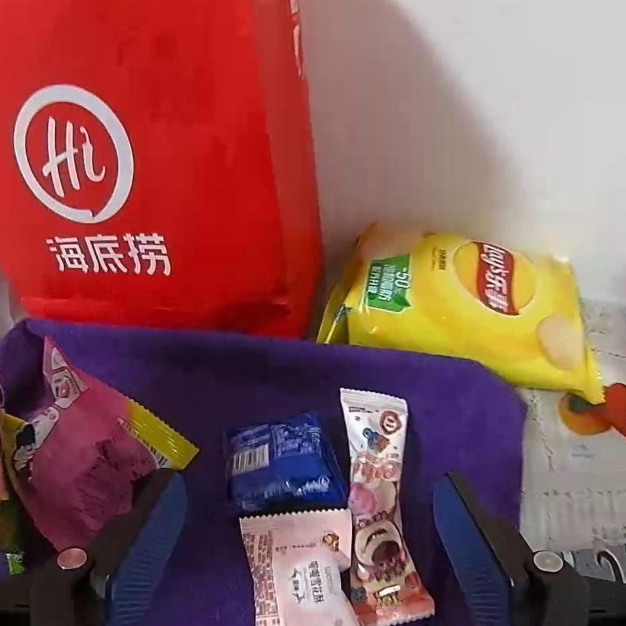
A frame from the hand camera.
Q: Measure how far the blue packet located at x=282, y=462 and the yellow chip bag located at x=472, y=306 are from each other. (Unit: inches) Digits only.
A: 5.7
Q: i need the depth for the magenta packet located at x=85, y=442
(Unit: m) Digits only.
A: 0.174
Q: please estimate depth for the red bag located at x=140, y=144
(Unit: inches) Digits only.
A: 6.3
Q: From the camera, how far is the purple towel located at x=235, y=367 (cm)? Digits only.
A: 24.3
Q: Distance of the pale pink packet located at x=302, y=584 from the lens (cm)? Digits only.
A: 16.2
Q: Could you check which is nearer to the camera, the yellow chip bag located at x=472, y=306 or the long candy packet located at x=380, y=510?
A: long candy packet
